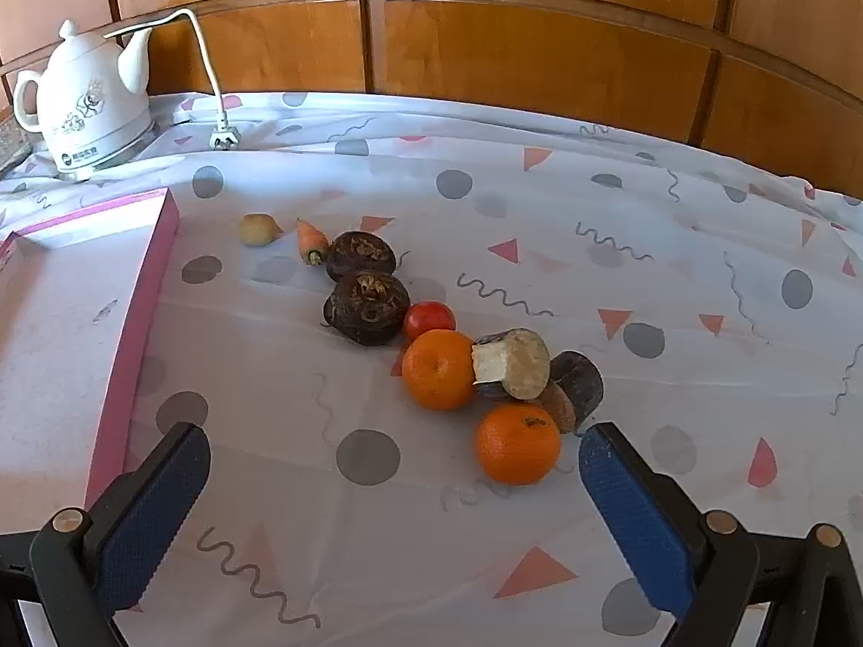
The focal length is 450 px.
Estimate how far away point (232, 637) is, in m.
0.14
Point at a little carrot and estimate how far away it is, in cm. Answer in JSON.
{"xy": [310, 240], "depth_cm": 31.1}
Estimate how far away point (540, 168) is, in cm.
37.2
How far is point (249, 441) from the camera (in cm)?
21.4
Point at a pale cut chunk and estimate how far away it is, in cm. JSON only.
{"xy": [512, 364], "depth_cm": 19.5}
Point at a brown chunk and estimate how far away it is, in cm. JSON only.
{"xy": [577, 385], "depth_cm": 20.5}
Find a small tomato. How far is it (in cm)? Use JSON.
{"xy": [427, 320], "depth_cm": 24.8}
